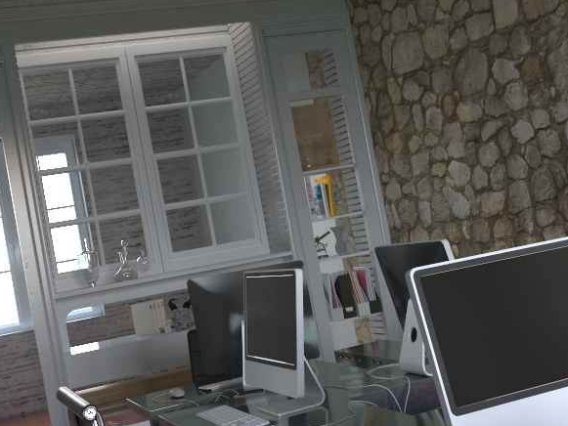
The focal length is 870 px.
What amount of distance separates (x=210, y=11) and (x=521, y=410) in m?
3.88

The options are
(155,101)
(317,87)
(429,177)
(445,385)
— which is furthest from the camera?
(317,87)

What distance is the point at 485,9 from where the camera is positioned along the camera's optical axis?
14.7 ft

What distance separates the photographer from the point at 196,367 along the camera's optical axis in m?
4.38

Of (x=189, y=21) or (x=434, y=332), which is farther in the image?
(x=189, y=21)

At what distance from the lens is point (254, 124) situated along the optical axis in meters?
5.60

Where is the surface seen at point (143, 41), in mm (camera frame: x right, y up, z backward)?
(-904, 1103, -5506)

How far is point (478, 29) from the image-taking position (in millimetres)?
4550

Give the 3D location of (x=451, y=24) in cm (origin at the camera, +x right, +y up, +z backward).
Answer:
(89, 101, -475)

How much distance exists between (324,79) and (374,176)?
0.91 meters

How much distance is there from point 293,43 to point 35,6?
1626 millimetres

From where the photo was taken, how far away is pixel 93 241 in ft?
17.3

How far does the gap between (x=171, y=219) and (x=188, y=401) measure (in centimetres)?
217

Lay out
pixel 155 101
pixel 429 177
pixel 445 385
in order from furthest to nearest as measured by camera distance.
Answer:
pixel 155 101
pixel 429 177
pixel 445 385

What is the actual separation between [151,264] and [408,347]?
235cm

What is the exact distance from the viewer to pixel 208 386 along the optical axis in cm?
364

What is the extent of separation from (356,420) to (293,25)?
337 centimetres

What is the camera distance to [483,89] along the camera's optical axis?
4587 mm

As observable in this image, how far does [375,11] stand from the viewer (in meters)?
5.39

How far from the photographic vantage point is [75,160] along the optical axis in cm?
526

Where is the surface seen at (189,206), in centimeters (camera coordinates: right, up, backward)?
(-61, 4, -551)

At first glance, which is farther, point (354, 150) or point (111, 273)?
point (354, 150)

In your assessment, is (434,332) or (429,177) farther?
(429,177)
